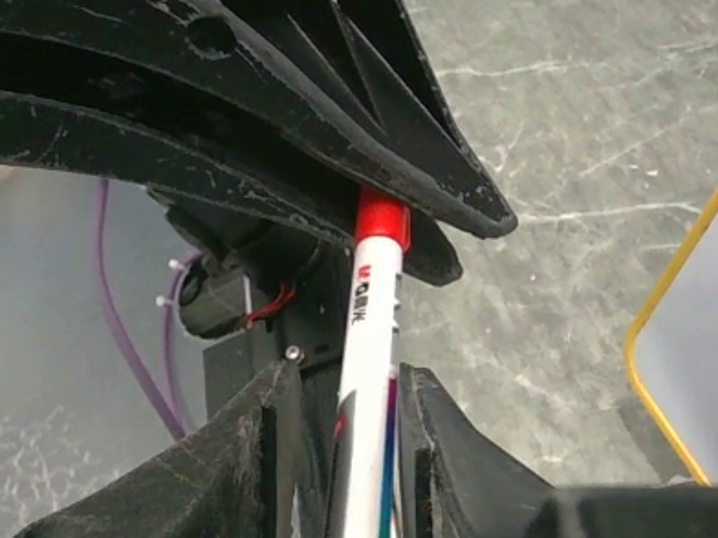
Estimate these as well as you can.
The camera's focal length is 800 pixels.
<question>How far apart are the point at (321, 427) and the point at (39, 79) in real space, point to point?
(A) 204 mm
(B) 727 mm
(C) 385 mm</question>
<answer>C</answer>
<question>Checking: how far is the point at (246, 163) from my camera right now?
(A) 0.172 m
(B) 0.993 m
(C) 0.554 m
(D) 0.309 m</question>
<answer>A</answer>
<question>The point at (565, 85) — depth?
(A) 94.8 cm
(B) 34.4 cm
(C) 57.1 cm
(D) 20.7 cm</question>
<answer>C</answer>
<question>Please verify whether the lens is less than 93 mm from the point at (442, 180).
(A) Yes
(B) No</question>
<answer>B</answer>
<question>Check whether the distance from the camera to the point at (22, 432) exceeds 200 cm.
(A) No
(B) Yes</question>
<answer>A</answer>
